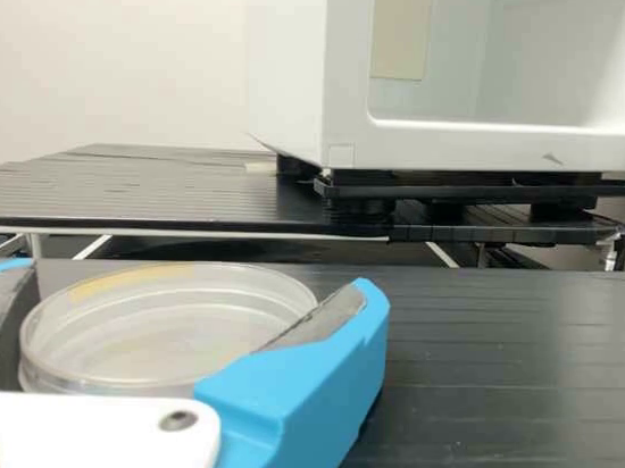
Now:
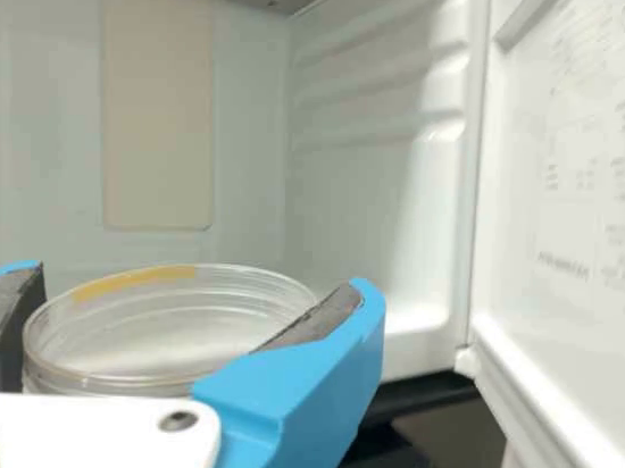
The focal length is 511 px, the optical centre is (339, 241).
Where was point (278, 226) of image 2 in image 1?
[489, 8]
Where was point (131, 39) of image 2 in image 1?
out of view
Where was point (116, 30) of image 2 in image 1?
out of view
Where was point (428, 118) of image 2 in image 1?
out of view
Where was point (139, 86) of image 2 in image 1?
out of view
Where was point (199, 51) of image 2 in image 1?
out of view
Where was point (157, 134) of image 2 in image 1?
out of view
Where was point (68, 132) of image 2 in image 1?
out of view
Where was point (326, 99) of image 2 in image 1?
out of view
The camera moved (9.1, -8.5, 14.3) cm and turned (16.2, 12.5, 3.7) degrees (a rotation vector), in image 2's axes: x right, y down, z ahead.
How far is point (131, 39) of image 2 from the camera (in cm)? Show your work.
Same point in image 1: out of view, so can't triangulate
Depth ≈ 46.4 cm
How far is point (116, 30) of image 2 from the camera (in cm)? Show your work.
Same point in image 1: out of view, so can't triangulate
Depth ≈ 45.8 cm
